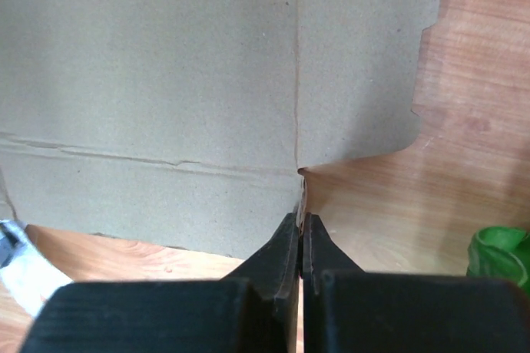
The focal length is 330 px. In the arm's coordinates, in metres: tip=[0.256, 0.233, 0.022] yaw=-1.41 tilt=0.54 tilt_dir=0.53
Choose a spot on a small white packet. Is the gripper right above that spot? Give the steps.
Small white packet: at (31, 278)
Spot straight below the gripper: (292, 213)
Offset right in the image ~ -0.164 m
Offset up in the image ~ -0.057 m
Image right, in the arm's axes = (cos(yaw), sin(yaw)) = (cos(-1.41), sin(-1.41)) = (0.160, -0.987)
Image up, in the arm's axes = (-sin(yaw), cos(yaw)) = (0.987, 0.160)
Move = offset right * image right + offset up * image up = -0.164 * (0.160, -0.987) + (-0.057) * (0.987, 0.160) = (-0.082, 0.153) m
Target = tip + move = (0.256, 0.233) + (-0.082, 0.153) = (0.174, 0.386) m
Distance to move = sqrt((-0.082)**2 + 0.153**2) = 0.174 m
Lined up (within 0.02 m)? 0.174 >= 0.02, so no
